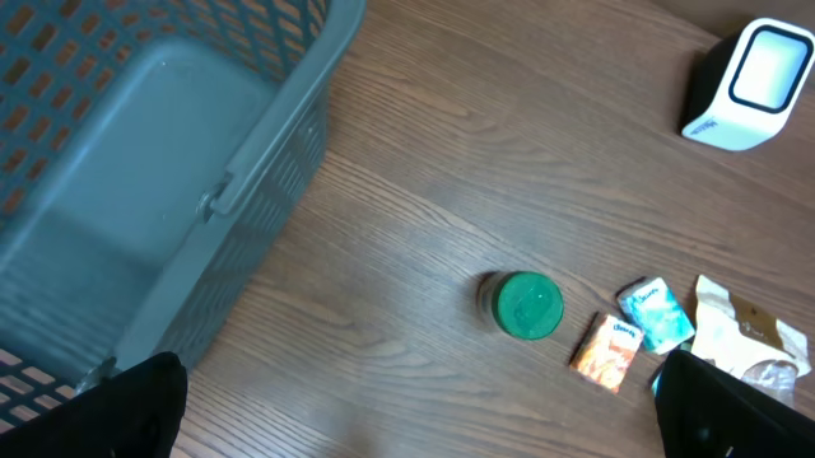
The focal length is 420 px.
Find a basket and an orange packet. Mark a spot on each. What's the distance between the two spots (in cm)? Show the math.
Basket: at (166, 93), depth: about 47.5 cm
Orange packet: at (601, 363), depth: about 45.2 cm
Offset in the image plane: about 57.9 cm
Depth offset = 47.5 - 45.2 = 2.3 cm
Distance = sqrt(offset in the image plane^2 + depth offset^2) = sqrt(57.9^2 + 2.3^2) = 57.9 cm
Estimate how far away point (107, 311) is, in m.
0.440
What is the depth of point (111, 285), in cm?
44.4
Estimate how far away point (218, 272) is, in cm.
31.8
